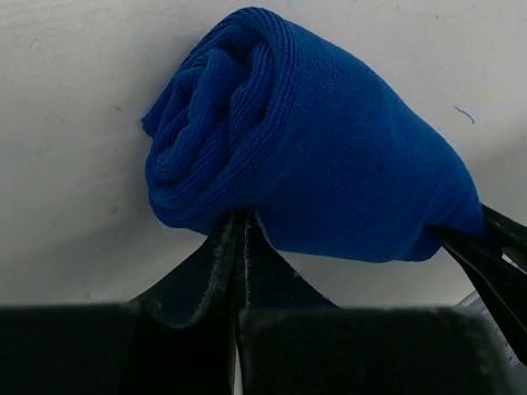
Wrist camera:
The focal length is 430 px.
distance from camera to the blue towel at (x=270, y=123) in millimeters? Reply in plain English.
That's 122 mm.
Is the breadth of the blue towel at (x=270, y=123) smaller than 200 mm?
yes
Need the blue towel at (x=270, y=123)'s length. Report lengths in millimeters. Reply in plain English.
Approximately 128 mm.
